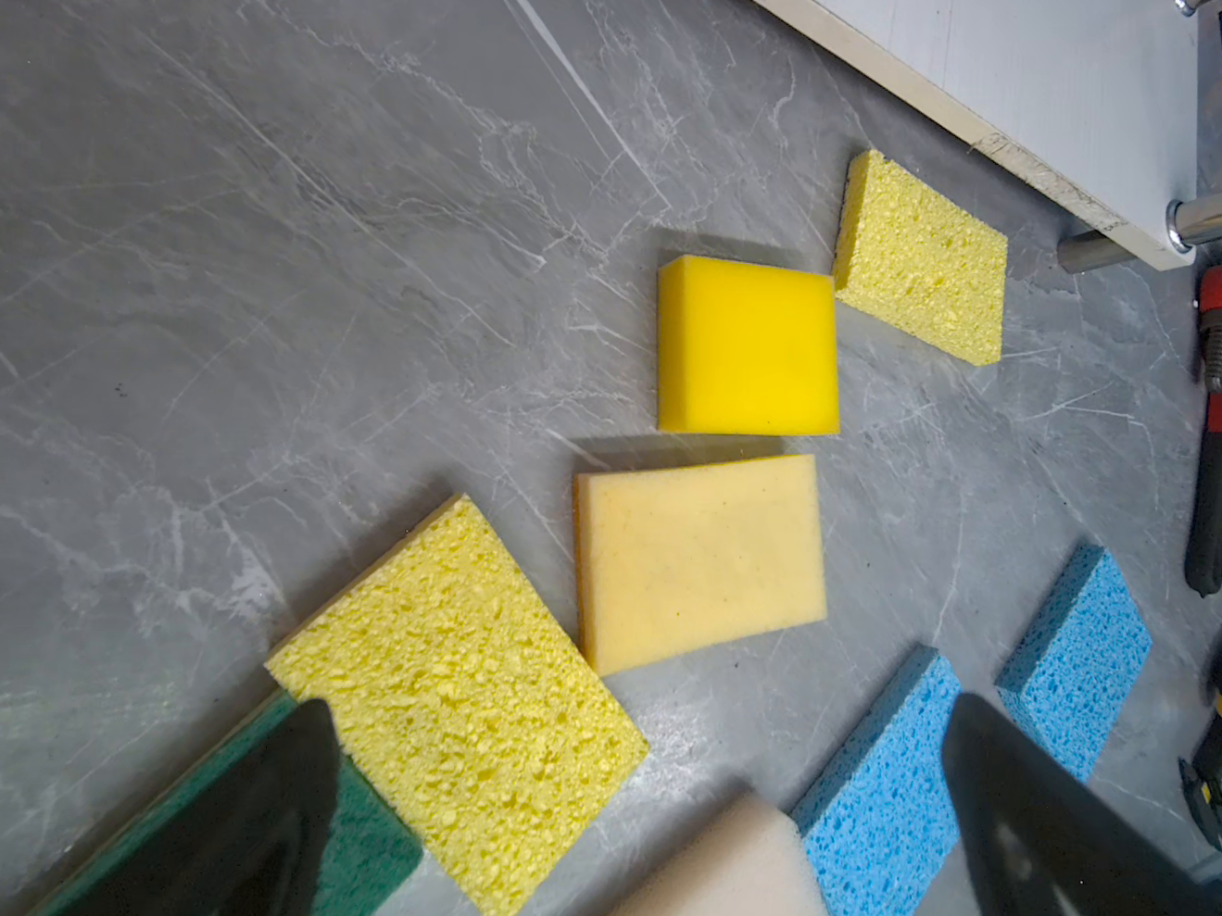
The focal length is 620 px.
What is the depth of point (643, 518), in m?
0.25
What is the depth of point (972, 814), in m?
0.09
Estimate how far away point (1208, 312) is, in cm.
49.8
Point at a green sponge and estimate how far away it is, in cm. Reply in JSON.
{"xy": [371, 857], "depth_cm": 19.3}
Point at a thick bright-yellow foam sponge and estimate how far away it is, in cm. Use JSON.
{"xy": [483, 725], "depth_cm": 21.4}
